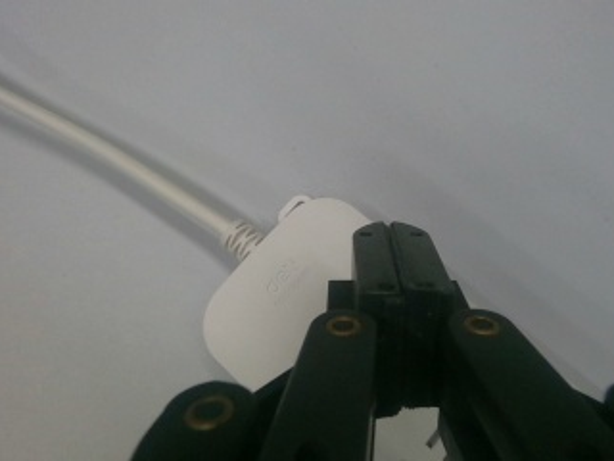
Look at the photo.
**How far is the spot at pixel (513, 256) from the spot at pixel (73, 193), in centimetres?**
19.1 centimetres

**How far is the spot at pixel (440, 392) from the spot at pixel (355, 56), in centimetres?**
16.6 centimetres

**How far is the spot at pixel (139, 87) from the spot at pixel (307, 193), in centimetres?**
9.9 centimetres

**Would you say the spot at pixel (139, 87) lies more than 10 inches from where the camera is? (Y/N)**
N

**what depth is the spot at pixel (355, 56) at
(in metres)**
0.197 metres

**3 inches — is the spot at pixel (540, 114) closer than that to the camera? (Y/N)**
N

